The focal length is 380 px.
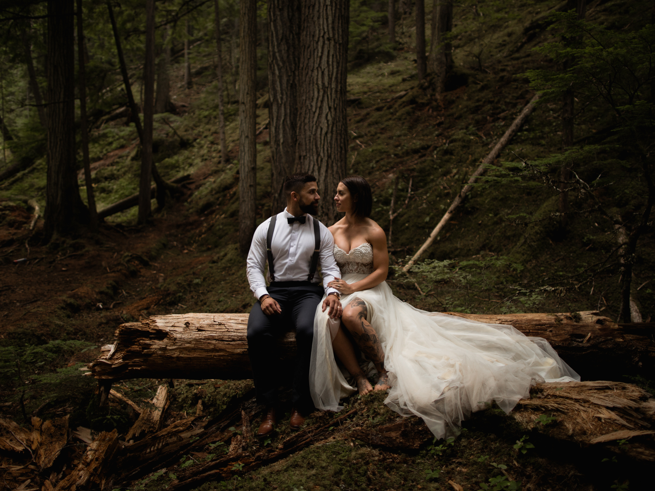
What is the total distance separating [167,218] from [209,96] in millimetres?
12205

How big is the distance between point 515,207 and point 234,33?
1914cm

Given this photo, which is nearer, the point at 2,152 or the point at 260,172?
the point at 260,172

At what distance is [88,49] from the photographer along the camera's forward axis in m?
27.3

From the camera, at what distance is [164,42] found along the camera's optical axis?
1998cm

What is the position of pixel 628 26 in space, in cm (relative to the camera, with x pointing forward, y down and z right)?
(784, -465, 640)

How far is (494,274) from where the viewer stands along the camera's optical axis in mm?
6213

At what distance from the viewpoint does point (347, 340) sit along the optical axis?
376 centimetres

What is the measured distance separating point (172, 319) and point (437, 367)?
275cm

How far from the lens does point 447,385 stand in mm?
2983

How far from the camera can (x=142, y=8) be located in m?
13.2

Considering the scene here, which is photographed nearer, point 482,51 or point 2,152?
point 482,51

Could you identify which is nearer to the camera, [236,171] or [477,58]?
[477,58]

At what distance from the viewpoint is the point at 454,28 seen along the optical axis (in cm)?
1854

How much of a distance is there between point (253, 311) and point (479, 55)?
37.2 feet

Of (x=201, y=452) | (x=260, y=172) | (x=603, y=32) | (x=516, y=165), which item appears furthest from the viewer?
(x=260, y=172)

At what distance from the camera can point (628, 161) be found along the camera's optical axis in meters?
6.13

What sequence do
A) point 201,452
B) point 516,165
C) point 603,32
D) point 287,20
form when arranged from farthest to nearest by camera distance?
point 287,20
point 516,165
point 603,32
point 201,452

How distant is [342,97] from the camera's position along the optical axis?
5374 millimetres

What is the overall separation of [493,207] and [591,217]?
166cm

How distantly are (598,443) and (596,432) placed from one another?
8 cm

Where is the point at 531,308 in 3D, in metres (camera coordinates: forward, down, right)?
(5.17, 0.87, 2.83)

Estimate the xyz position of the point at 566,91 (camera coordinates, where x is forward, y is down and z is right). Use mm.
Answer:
(5332, -2220, 3437)
